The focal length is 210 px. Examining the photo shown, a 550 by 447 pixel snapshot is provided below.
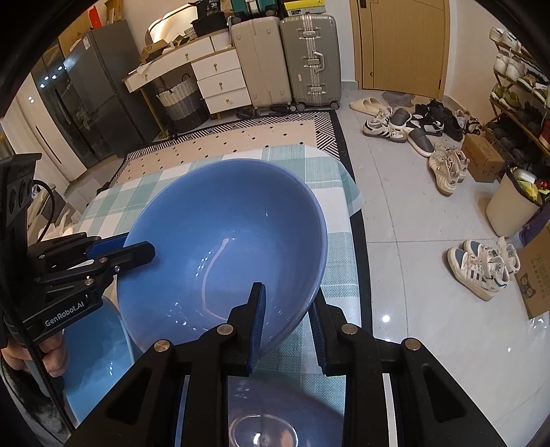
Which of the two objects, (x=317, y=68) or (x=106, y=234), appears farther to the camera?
(x=317, y=68)

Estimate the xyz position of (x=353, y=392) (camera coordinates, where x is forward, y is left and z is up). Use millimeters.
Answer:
(47, -20, -45)

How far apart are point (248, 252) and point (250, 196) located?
0.053 metres

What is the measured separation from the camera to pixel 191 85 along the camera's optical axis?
1227 millimetres

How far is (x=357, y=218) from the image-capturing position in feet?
2.533

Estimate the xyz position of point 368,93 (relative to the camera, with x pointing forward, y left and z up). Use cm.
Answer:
(141.9, -72.7, 126.1)

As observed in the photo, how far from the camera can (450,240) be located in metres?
0.647

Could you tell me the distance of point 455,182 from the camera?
69.0 centimetres

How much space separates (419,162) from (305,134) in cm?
66.3

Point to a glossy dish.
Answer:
(261, 433)

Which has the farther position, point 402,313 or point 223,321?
point 402,313

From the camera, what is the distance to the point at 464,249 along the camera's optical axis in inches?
22.66

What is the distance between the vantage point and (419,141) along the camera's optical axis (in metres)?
0.913

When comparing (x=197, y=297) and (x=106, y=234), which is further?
(x=106, y=234)

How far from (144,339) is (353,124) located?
1395mm

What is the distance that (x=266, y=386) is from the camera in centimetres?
15.9

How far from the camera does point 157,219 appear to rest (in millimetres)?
171

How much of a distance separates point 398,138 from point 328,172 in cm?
101.1
